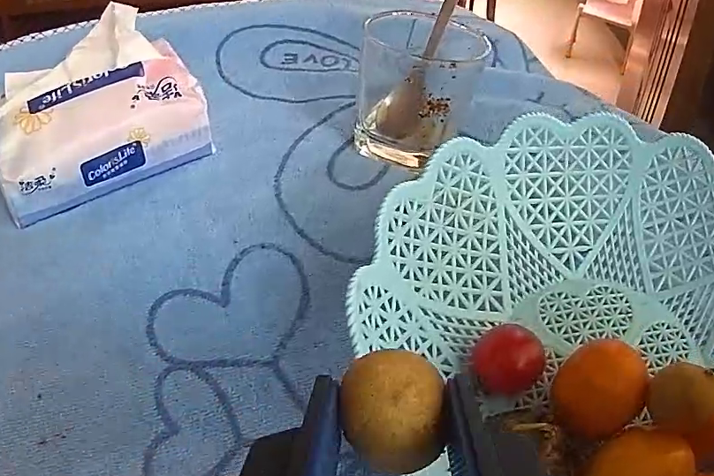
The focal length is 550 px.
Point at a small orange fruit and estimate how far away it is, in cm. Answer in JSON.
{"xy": [601, 385], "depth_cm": 17.3}
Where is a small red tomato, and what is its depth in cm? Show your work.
Pixel: (508, 357)
Opposite edges: (489, 329), (526, 388)
Size in the image = √((526 - 489)² + (388 - 329)²) = 70 px
Actual size ≈ 2.7 cm
Distance = focal length × actual size / size in the image = 550 × 2.7 / 70 = 21.2 cm
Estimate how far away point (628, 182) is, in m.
0.244
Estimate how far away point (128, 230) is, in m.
0.256
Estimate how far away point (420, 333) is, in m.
0.205
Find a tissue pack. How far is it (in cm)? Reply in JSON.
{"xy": [110, 117], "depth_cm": 25.7}
